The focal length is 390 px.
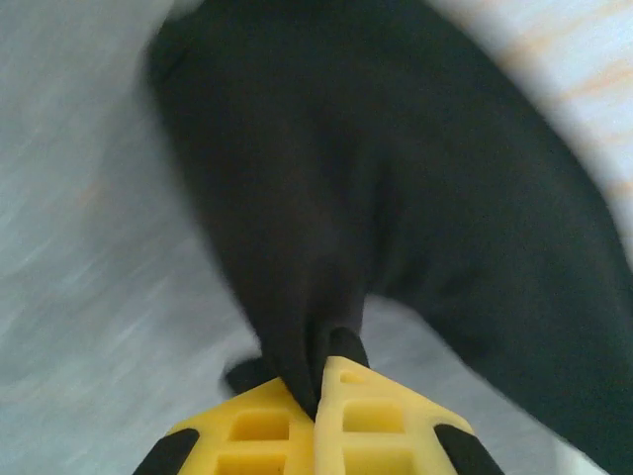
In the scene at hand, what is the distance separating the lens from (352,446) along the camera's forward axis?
6.0 centimetres

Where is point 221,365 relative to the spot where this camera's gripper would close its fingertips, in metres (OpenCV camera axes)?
(-0.072, 0.065, 0.210)

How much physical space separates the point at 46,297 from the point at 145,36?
20.1cm

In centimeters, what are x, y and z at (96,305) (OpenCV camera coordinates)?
(-14.5, 4.5, 26.0)

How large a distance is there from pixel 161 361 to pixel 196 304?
4.7 cm

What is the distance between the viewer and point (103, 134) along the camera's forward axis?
271 mm

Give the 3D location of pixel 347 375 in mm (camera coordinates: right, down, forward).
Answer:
(8, 29, 84)

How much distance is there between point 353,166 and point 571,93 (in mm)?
325

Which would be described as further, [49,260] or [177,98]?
[177,98]

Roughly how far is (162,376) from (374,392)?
24.7cm

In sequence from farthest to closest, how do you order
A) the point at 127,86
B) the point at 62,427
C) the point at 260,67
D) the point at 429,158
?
the point at 429,158 → the point at 260,67 → the point at 127,86 → the point at 62,427

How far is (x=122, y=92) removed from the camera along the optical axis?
280 mm

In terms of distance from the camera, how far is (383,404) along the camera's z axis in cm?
7.2

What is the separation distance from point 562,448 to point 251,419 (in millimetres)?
710

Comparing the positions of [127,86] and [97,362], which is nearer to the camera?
[97,362]

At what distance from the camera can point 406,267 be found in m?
0.340

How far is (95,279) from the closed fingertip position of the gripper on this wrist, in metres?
0.223

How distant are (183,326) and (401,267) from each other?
0.185 meters

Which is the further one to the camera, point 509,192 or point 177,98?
point 509,192

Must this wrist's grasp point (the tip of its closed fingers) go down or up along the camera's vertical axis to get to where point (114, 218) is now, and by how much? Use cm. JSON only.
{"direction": "up", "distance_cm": 4.9}

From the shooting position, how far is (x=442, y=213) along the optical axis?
335mm

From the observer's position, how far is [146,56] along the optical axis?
29.2 centimetres

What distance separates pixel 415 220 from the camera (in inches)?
13.11

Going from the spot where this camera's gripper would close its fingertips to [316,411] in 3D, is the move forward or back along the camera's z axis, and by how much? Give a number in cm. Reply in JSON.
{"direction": "back", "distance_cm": 2.4}

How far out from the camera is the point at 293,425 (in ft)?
0.225

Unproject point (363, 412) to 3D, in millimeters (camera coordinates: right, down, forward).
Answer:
(10, 32, 72)

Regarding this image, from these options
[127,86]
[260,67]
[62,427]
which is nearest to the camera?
[62,427]
